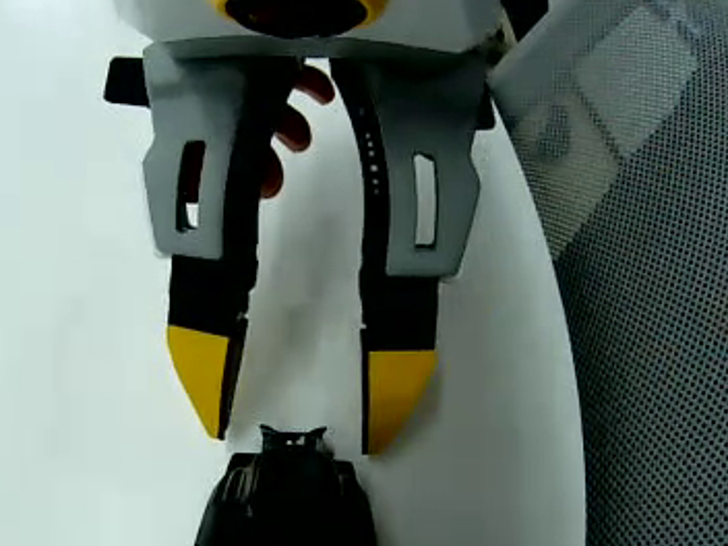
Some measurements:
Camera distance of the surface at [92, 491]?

About 13.8 centimeters.

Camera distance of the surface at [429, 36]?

About 7.7 centimeters.

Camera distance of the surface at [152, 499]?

About 14.2 centimeters.

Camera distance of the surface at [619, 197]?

About 23.7 centimeters.

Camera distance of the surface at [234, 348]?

About 13.8 centimeters.

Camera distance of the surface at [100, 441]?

About 14.9 centimeters.

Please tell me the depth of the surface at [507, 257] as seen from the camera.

About 23.2 centimeters.

